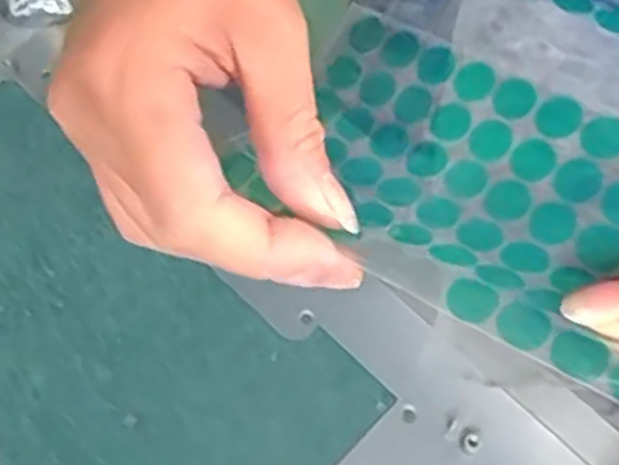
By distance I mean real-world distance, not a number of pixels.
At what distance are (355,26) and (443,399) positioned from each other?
0.600 ft

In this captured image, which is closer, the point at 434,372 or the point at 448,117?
the point at 448,117

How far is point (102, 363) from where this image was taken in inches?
14.67

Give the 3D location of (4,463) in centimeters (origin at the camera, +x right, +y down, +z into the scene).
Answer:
(-13.5, 10.2, 35.3)

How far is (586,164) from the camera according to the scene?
0.211 meters

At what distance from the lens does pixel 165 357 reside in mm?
375

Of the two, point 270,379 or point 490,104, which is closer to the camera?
point 490,104

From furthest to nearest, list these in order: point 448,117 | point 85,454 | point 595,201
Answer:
point 85,454 > point 448,117 > point 595,201

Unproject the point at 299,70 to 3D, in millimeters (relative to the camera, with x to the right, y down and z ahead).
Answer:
(-3, -41, 202)

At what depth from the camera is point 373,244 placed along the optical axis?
20.9 cm

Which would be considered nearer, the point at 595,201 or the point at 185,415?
the point at 595,201

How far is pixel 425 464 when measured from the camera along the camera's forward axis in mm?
352

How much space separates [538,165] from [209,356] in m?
0.207

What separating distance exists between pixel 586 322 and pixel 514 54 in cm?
8.4

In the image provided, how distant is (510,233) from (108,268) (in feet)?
0.767

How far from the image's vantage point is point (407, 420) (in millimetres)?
359

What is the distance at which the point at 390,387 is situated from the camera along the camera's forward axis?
365 millimetres

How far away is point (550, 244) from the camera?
21.0 centimetres

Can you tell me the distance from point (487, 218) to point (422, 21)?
6.5cm

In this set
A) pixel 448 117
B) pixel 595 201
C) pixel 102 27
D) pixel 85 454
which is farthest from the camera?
pixel 85 454

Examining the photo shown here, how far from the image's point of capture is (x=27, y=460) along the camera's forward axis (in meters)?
0.353

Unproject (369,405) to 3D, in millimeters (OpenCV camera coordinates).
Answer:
(26, 76, 362)

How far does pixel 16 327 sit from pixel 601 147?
28.2 cm
